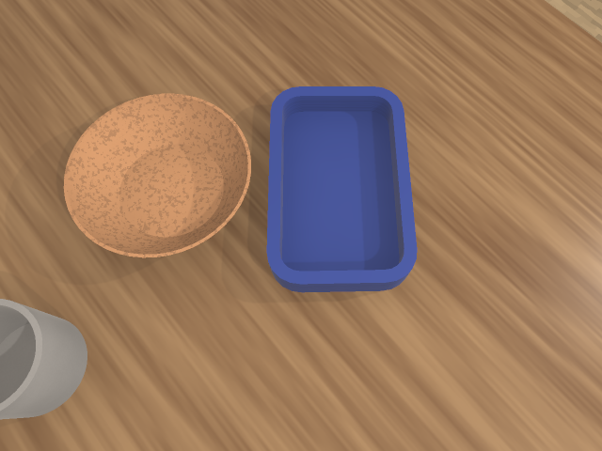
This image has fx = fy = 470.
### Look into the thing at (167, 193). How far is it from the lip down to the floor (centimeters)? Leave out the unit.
2.4

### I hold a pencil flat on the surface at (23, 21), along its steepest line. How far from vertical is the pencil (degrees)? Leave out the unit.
90

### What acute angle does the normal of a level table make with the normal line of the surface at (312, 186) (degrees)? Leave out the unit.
0

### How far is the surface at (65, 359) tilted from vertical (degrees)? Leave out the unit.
1

